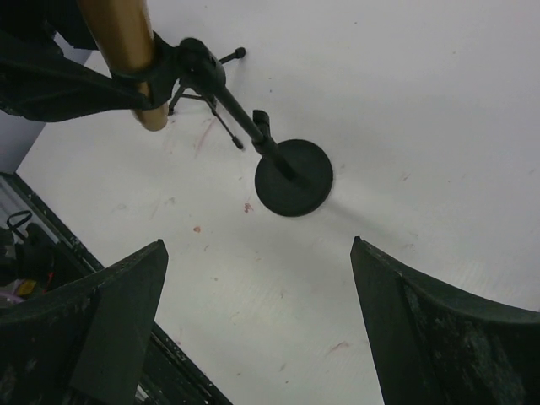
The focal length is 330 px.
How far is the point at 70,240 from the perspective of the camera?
2.076 ft

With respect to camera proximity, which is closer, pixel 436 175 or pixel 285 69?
pixel 436 175

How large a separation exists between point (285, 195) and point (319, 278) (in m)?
0.13

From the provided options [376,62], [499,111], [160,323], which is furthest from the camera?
[160,323]

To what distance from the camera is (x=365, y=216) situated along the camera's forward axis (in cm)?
44.4

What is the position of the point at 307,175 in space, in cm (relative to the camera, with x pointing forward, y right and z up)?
(47.2, 5.0, 4.0)

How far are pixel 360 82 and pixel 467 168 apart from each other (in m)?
0.19

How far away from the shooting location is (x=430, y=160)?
1.408 ft

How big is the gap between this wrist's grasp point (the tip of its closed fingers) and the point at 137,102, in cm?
14.3

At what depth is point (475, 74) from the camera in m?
0.43

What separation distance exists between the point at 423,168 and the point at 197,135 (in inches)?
14.38

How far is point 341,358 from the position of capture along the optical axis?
417 mm

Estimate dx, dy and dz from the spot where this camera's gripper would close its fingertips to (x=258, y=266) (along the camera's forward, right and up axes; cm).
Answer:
(33.3, -1.4, -7.0)

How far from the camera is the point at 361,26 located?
1.660 feet

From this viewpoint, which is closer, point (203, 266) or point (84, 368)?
point (84, 368)

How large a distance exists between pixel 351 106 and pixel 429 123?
109 millimetres

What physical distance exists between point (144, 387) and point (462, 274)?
1.581ft

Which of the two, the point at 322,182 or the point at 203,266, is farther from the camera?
the point at 203,266

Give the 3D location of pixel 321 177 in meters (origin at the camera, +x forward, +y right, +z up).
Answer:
(0.466, 0.070, 0.037)

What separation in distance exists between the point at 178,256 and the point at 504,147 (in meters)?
0.48

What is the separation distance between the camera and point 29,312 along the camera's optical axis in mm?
74

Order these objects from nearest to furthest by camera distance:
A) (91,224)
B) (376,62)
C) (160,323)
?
(376,62)
(160,323)
(91,224)

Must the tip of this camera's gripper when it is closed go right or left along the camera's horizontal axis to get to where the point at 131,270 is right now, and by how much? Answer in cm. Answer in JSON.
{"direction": "left", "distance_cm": 4.1}

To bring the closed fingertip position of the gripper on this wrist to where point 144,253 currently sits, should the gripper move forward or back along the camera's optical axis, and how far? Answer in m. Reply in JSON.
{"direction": "back", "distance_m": 0.023}

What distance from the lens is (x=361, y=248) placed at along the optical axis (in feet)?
0.44

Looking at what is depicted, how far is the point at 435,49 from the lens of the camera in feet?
1.50

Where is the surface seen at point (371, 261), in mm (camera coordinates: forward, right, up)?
(119, 36, -21)
